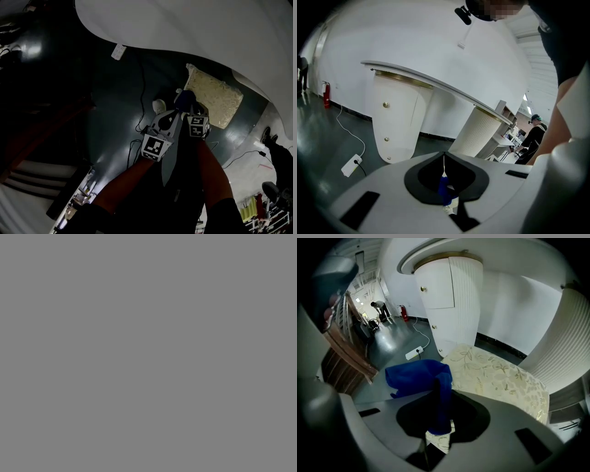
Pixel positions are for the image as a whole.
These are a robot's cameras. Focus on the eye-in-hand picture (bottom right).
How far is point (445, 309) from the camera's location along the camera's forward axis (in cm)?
30.1

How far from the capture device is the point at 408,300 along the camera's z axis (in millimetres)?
1197

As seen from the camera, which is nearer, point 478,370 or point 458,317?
point 478,370

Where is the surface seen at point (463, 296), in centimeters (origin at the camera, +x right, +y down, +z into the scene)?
(8.8, -26.3, 25.0)

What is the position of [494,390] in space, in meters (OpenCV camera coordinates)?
(0.095, 0.068, 0.106)

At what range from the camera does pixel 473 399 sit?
2.71 inches

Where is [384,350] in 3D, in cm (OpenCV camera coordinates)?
(-109.1, -7.9, 101.7)

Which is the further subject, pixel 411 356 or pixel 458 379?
pixel 411 356

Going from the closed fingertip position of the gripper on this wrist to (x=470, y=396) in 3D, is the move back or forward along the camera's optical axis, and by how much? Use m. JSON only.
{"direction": "back", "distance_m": 0.029}

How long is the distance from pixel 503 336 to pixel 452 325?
23.61 inches

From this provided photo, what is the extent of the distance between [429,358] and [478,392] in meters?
0.669

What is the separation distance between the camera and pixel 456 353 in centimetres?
17.9

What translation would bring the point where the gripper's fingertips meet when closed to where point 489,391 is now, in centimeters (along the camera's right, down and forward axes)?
(9.1, 1.6, 0.1)

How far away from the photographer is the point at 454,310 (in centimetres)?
30.0

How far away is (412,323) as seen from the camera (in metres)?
1.497

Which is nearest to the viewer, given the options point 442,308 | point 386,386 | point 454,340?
point 442,308

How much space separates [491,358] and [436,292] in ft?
1.116

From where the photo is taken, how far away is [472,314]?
1.101 feet

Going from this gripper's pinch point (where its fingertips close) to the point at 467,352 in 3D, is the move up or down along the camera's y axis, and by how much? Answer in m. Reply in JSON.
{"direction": "up", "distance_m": 0.059}

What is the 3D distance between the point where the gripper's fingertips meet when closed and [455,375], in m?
0.047

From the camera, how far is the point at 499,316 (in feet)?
1.567

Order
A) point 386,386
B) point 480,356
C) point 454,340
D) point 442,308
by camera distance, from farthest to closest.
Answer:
point 386,386
point 454,340
point 442,308
point 480,356

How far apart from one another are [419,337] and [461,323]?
84.1 cm

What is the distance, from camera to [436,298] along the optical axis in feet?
0.881

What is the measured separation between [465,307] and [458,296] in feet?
0.215

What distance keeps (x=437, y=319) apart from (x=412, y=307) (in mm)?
1454
